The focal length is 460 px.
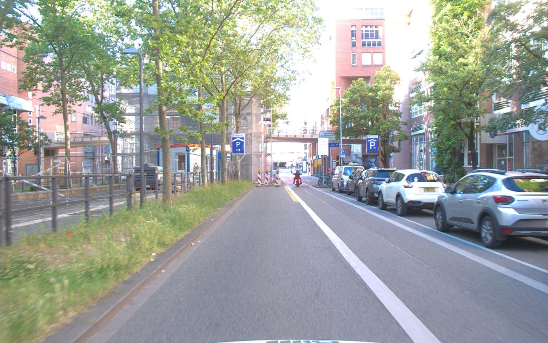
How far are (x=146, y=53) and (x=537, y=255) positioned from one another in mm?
10912

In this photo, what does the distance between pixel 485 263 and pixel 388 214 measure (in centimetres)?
864

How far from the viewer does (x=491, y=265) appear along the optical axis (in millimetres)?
7731

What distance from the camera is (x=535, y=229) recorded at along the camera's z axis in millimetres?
8898

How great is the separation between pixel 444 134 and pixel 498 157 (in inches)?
194

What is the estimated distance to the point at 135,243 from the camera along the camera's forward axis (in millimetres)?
8194

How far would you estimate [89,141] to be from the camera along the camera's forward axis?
57429 millimetres

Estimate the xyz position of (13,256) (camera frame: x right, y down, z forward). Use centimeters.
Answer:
(-363, 115, 632)

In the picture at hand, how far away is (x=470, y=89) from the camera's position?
954 inches

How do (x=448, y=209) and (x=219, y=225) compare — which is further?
(x=219, y=225)

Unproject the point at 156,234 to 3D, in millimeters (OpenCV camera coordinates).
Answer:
(-2290, 1186, 8677)

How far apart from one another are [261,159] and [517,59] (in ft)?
115

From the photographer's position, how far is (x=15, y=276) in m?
5.48

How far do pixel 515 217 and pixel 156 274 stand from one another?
6.86m

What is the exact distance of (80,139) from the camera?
5725cm

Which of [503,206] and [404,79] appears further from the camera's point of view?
[404,79]

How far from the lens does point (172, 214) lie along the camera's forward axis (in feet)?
36.6

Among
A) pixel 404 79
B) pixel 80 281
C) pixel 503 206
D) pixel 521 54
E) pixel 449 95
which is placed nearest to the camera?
pixel 80 281

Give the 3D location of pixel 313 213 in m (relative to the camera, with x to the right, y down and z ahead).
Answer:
(1.25, 1.54, 16.62)

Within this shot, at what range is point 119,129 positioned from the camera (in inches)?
1925

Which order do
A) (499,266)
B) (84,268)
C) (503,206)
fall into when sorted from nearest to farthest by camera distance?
1. (84,268)
2. (499,266)
3. (503,206)

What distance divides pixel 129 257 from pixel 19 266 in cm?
138

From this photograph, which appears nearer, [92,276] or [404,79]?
[92,276]
